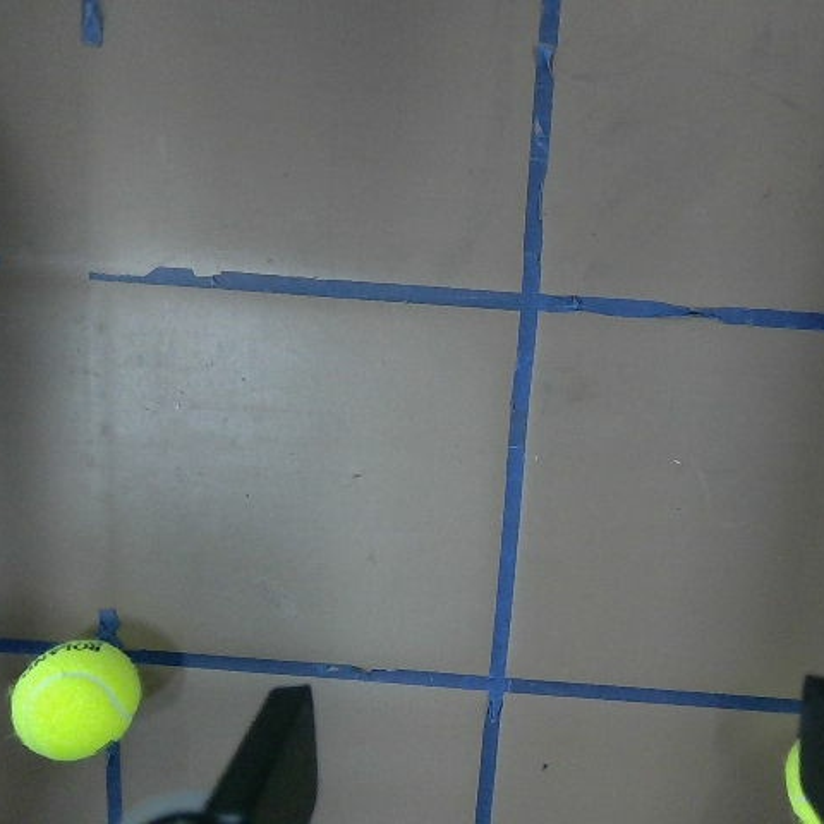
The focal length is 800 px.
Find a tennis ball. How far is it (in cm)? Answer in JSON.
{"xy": [79, 694], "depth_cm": 44.7}
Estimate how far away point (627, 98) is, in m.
0.424
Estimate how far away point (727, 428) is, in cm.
46.1
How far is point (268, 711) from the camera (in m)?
0.134
